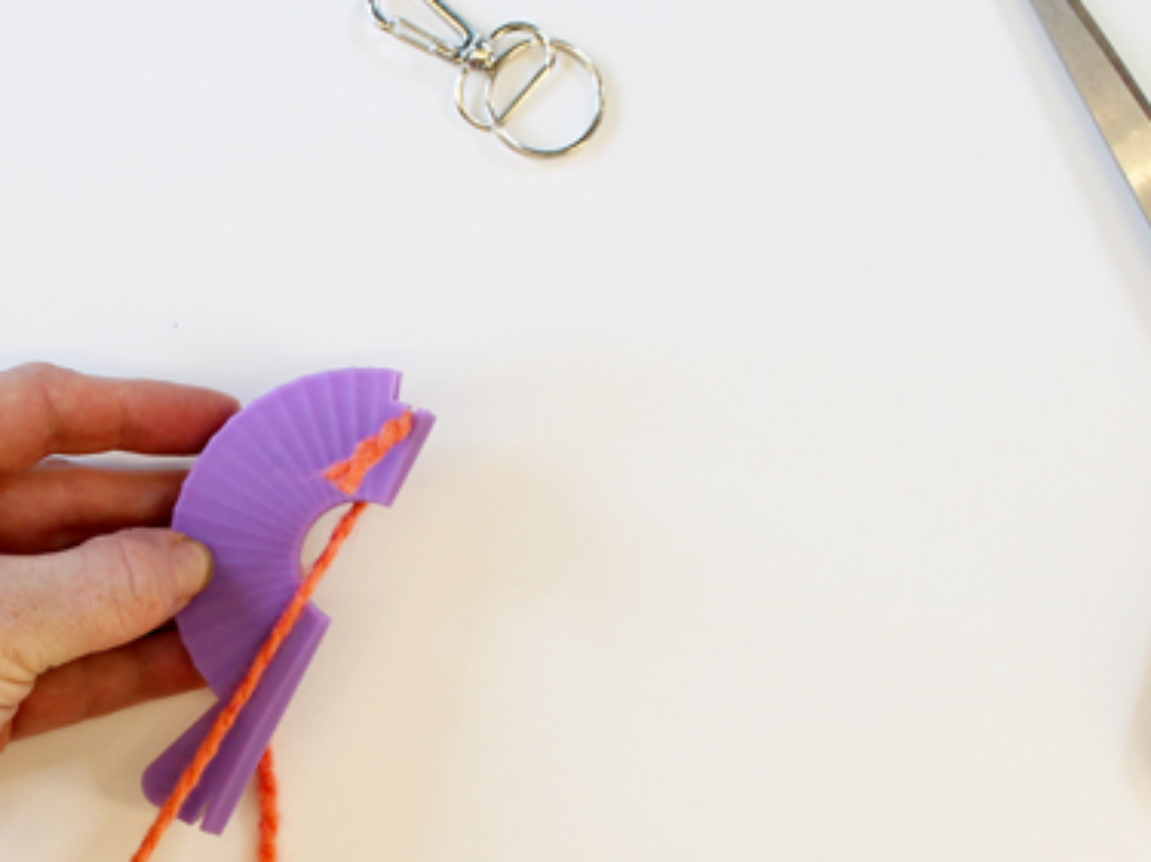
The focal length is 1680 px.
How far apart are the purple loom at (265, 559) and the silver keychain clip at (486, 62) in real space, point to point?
I get 12.0 centimeters.

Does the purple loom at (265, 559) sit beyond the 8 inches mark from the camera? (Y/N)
Y.

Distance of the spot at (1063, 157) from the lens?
Close to 35.8 centimeters.

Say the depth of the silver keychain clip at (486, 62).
It's about 35.9 centimeters away.

